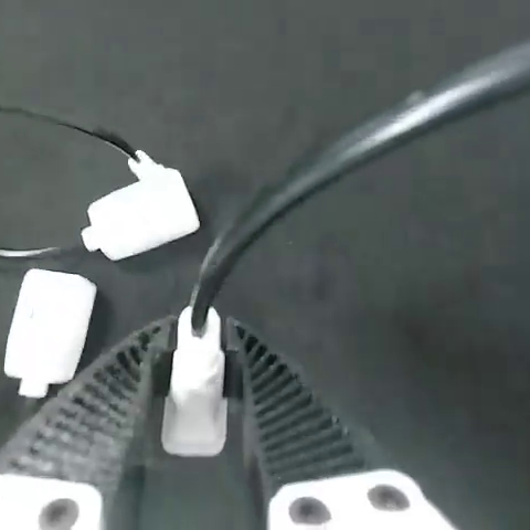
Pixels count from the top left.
point-to-point distance the white block at x=50, y=315–the small white two-prong plug at x=198, y=389 (metres) = 0.141
the white block overall length (metres) = 0.058
the small white two-prong plug width (metres) = 0.013
closer one (the white block, the small white two-prong plug) = small white two-prong plug
breadth of the white block (metres) = 0.034
